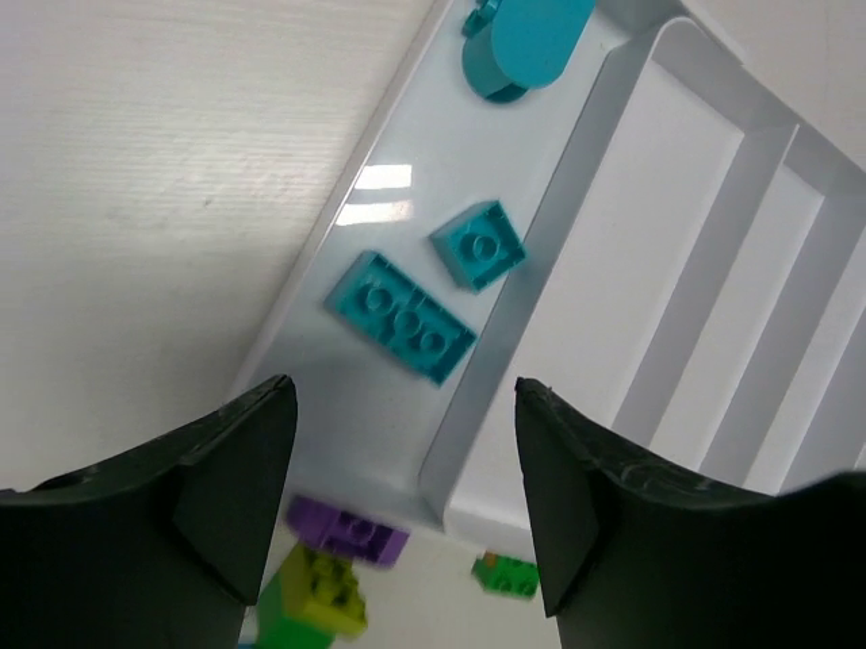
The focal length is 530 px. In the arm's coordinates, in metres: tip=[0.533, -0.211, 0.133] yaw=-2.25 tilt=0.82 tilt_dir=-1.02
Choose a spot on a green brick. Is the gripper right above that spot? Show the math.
Green brick: pixel (504, 575)
Spot straight below the gripper: (336, 338)
Offset right in the picture ≈ 0.086 m
Offset up in the picture ≈ -0.131 m
Picture right, in the arm's axes = (cos(yaw), sin(yaw)) = (cos(-2.25), sin(-2.25)) = (-0.628, -0.778)
Picture up, in the arm's axes = (-sin(yaw), cos(yaw)) = (0.778, -0.628)
Move = offset right × picture right + offset up × picture up = 0.086 × (-0.628, -0.778) + (-0.131) × (0.778, -0.628) = (-0.156, 0.015) m
Target = tip + move = (0.533, -0.211) + (-0.156, 0.015) = (0.377, -0.196) m
Distance to move = √((-0.156)² + 0.015²) = 0.157 m
Lined up (within 0.02 m)? 0.157 ≥ 0.02, so no
